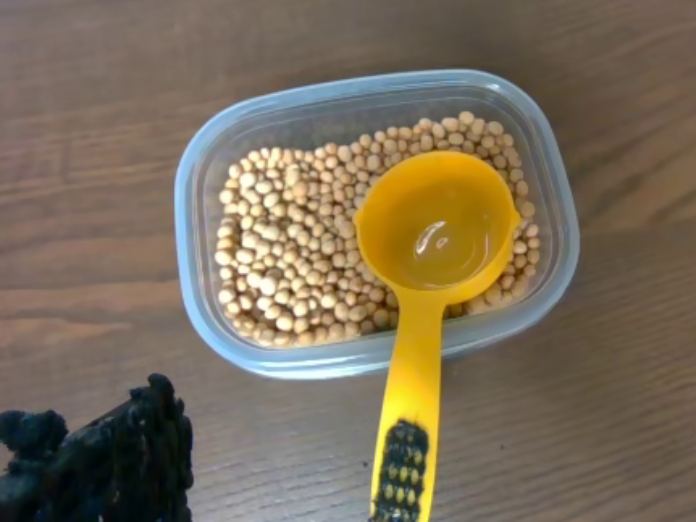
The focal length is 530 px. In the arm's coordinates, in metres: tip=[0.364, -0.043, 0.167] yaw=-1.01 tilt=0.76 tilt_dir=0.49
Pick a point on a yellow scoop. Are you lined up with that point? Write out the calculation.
Yellow scoop: at (438, 217)
Where the gripper would land if it went straight down: (408, 412)
Gap right in the image: about 0.013 m
Gap up in the image: about 0.083 m
Image right, in the arm's axes = (cos(yaw), sin(yaw)) = (cos(-1.01), sin(-1.01)) = (0.532, -0.847)
Image up, in the arm's axes = (-sin(yaw), cos(yaw)) = (0.847, 0.532)
Move = gap right * image right + gap up * image up = 0.013 * (0.532, -0.847) + 0.083 * (0.847, 0.532) = (0.077, 0.033) m
Goal = tip + move = (0.364, -0.043) + (0.077, 0.033) = (0.441, -0.010) m
Distance to move = sqrt(0.077^2 + 0.033^2) = 0.084 m
Lined up (within 0.02 m)? 0.084 >= 0.02, so no
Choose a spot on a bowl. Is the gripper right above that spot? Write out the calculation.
Bowl: at (315, 115)
Where the gripper would land if it went straight down: (408, 412)
Gap right in the image: about -0.044 m
Gap up in the image: about 0.123 m
Image right, in the arm's axes = (cos(yaw), sin(yaw)) = (cos(-1.01), sin(-1.01)) = (0.532, -0.847)
Image up, in the arm's axes = (-sin(yaw), cos(yaw)) = (0.847, 0.532)
Move = gap right * image right + gap up * image up = -0.044 * (0.532, -0.847) + 0.123 * (0.847, 0.532) = (0.081, 0.103) m
Goal = tip + move = (0.364, -0.043) + (0.081, 0.103) = (0.445, 0.060) m
Distance to move = sqrt(0.081^2 + 0.103^2) = 0.131 m
Lined up (within 0.02 m)? 0.131 >= 0.02, so no
